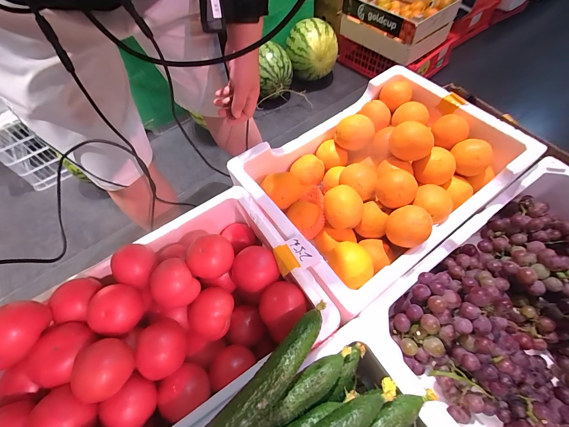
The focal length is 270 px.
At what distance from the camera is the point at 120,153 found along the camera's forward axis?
1.659 ft

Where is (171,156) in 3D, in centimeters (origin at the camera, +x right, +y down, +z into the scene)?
(-50.5, -25.5, 123.3)

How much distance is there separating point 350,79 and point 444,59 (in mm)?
533

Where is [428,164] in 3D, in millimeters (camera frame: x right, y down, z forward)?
(297, -100, 568)

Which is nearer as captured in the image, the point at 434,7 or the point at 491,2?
the point at 434,7

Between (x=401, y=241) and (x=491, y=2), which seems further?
(x=491, y=2)

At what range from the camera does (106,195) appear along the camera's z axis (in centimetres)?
115.6

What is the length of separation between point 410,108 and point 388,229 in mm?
337

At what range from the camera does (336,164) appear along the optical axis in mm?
645

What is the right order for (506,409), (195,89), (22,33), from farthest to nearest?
(195,89), (506,409), (22,33)

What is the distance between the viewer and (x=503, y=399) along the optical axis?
428mm

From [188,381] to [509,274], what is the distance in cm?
55.3

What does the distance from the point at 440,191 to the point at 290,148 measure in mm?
323

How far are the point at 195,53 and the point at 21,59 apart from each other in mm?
277

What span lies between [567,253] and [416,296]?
0.329 meters

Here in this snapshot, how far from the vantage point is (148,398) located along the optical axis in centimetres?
35.6

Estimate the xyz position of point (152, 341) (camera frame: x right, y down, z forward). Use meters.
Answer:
(-0.172, 0.168, 0.360)

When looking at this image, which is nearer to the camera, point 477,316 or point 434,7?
point 477,316

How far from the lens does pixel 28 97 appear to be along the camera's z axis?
15.24 inches

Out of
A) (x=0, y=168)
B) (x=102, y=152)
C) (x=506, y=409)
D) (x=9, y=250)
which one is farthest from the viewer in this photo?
(x=0, y=168)

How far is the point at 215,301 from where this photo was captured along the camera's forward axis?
0.397 m

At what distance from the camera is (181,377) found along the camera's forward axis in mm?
367

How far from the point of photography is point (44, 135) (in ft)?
1.479
